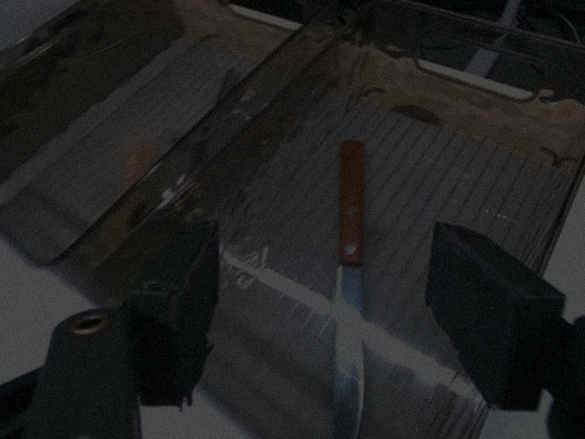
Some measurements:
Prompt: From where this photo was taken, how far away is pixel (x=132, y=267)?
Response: 18.2 centimeters

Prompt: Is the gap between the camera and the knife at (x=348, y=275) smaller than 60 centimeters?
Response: yes

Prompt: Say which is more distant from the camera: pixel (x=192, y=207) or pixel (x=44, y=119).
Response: pixel (x=44, y=119)

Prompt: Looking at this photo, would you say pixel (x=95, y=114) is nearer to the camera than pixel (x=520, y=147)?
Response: no

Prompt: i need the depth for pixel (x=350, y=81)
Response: 29.7 centimeters

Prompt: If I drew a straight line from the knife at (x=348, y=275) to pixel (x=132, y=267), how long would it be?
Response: 12.0 centimeters

